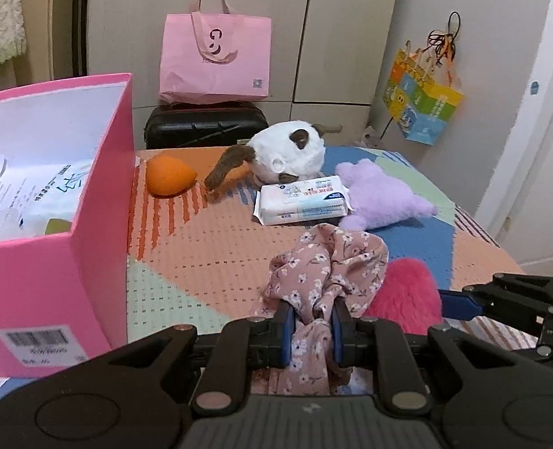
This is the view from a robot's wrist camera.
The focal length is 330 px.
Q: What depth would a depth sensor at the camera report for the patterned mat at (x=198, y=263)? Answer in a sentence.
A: The camera's distance to the patterned mat at (x=198, y=263) comes out to 10.4 inches.
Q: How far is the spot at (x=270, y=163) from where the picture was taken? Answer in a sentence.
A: Relative to the camera, the spot at (x=270, y=163) sits at a depth of 12.4 inches.
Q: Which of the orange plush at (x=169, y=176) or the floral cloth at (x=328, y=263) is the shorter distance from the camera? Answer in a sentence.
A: Out of the orange plush at (x=169, y=176) and the floral cloth at (x=328, y=263), closest to the camera is the floral cloth.
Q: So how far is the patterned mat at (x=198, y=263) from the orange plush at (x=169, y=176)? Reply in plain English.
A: Straight-line distance, the patterned mat at (x=198, y=263) to the orange plush at (x=169, y=176): 4.1 inches.
